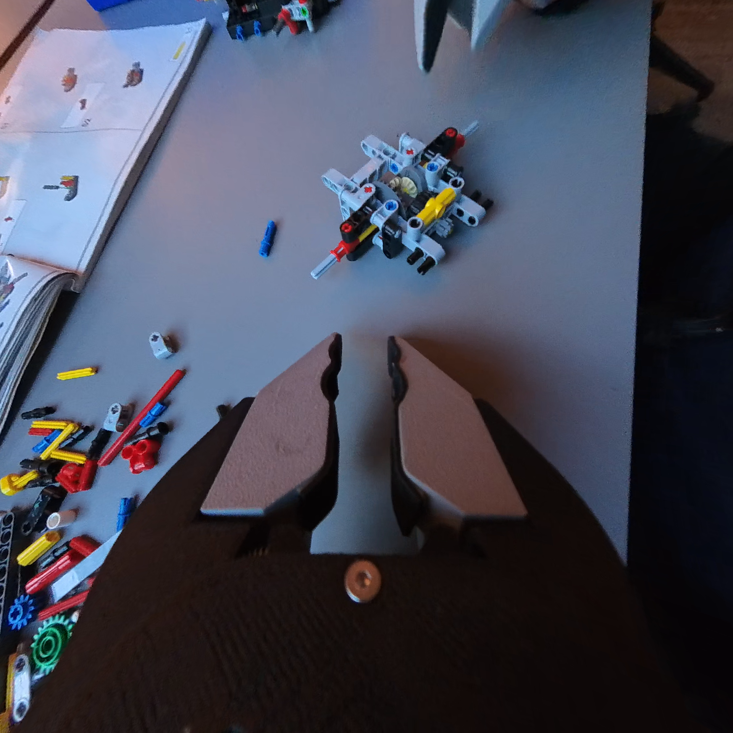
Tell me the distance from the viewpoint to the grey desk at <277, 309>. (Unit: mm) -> 182
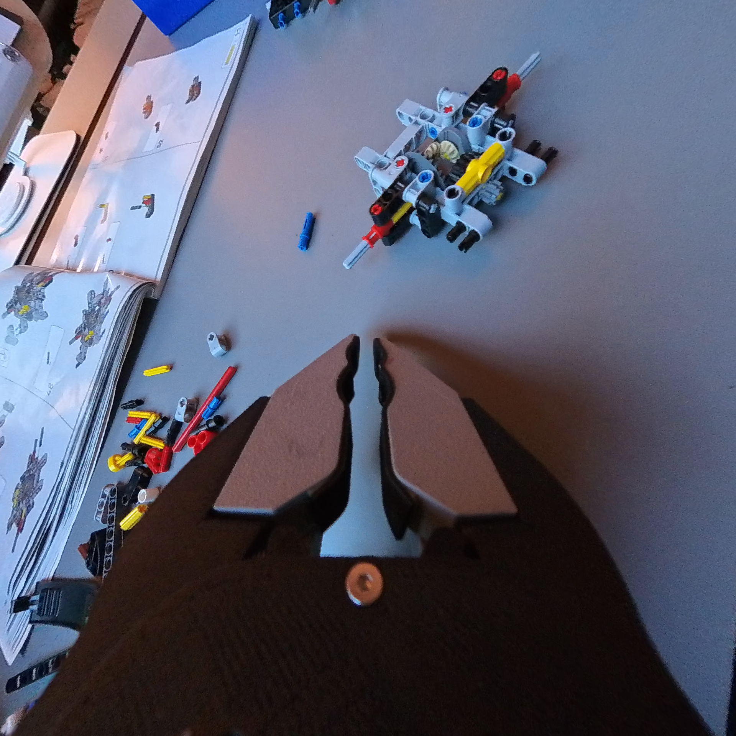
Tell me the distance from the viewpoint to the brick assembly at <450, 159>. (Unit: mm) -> 149
